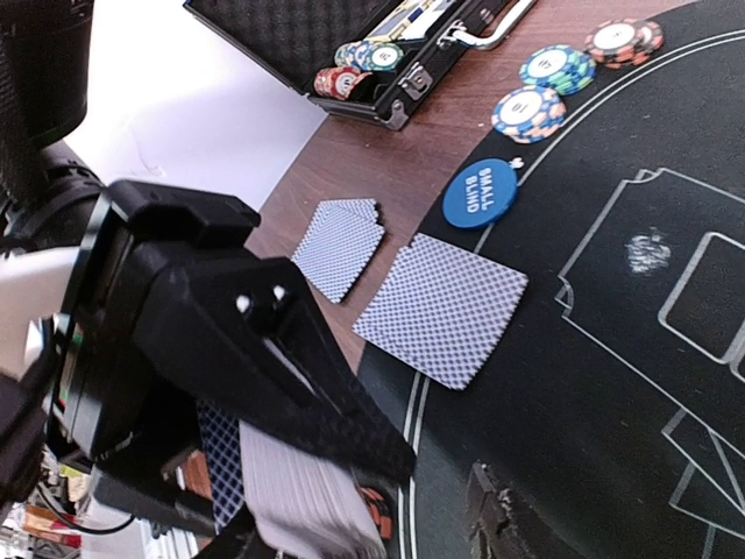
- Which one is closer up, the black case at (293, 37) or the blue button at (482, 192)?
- The closer one is the blue button.
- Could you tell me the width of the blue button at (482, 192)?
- It measures about 4.8 cm.
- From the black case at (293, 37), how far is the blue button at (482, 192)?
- Close to 38.2 cm.
